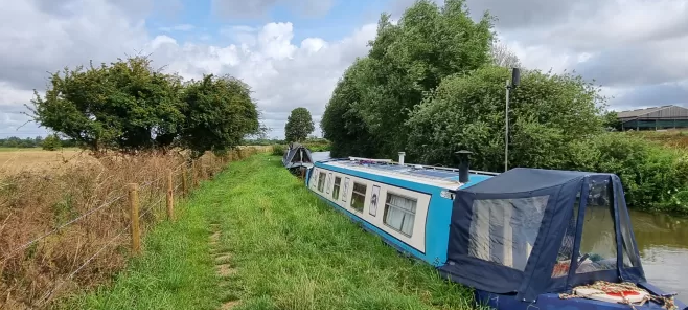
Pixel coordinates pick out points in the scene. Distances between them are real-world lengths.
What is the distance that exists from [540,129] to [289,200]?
6.45 m

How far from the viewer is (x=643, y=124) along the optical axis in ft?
157

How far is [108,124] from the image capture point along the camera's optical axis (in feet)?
42.7

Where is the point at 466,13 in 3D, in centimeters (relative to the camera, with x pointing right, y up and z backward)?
(485, 558, -1905)

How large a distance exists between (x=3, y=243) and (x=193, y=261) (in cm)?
284

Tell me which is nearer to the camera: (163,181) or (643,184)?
(163,181)

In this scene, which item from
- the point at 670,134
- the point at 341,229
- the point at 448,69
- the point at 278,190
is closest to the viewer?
the point at 341,229

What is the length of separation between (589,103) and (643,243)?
4.24 m

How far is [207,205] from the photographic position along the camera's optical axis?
11.6m

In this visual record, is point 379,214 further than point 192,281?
Yes

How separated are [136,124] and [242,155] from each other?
22.9m

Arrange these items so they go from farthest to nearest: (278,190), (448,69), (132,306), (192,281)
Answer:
(448,69) > (278,190) > (192,281) > (132,306)

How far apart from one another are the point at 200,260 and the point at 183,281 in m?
1.12

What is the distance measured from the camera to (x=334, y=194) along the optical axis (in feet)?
37.9

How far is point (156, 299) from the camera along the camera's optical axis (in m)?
4.72

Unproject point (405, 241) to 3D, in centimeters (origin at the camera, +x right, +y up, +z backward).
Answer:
(86, -121, -680)

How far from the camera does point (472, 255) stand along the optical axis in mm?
5339

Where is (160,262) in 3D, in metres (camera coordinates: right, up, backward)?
(-2.26, -1.33, -6.03)

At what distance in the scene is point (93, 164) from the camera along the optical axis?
7.94 m

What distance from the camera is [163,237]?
7431mm

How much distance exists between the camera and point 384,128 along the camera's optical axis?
70.4 feet

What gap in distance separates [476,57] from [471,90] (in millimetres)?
5715

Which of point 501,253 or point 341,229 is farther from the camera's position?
point 341,229
